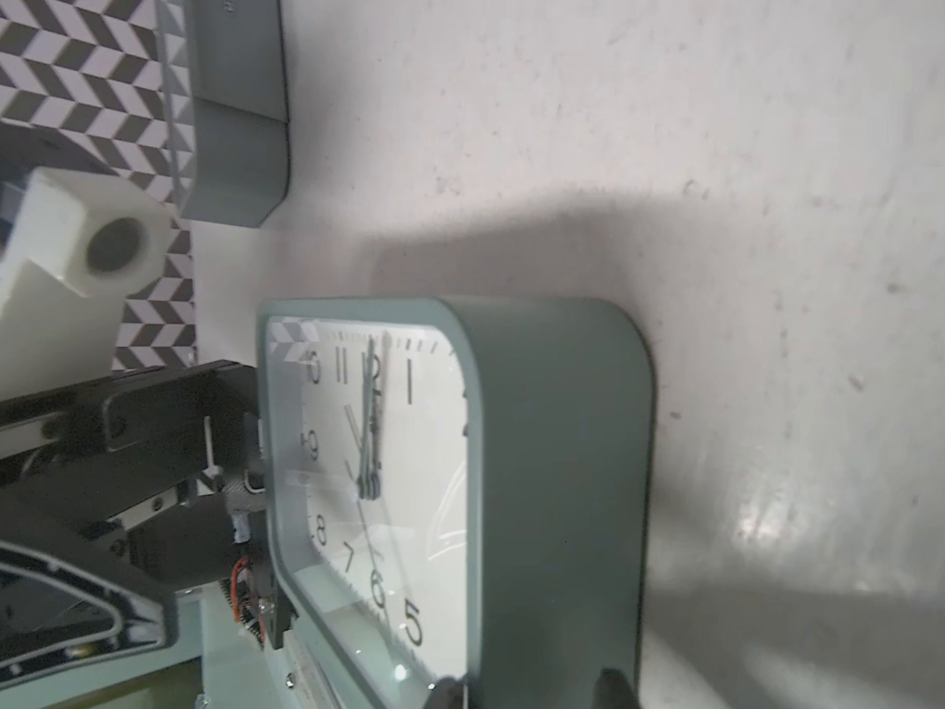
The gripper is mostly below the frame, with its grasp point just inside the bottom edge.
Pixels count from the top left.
Input: Sideways and up-down adjustment to point the claw at the smaller clock, in inches? No need to be exact. Say it as you would aloud.
Output: right by zero inches and up by one inch
